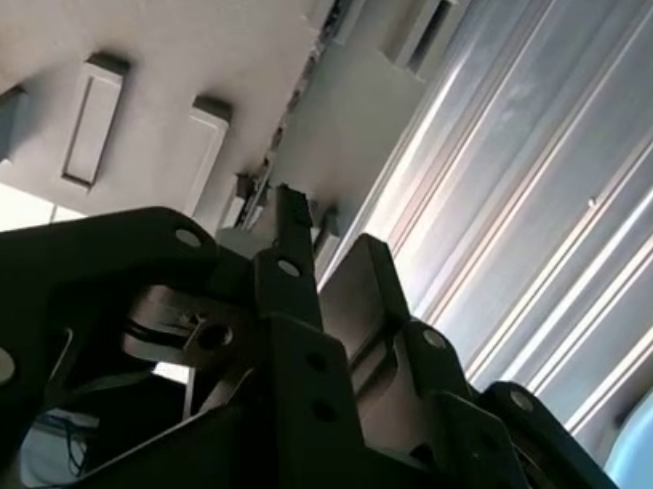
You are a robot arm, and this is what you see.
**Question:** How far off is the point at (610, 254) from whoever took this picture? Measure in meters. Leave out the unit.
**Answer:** 0.333

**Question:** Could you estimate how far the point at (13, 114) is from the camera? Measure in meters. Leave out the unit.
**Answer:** 0.271

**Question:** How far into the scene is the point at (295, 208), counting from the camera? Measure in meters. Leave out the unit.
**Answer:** 0.148

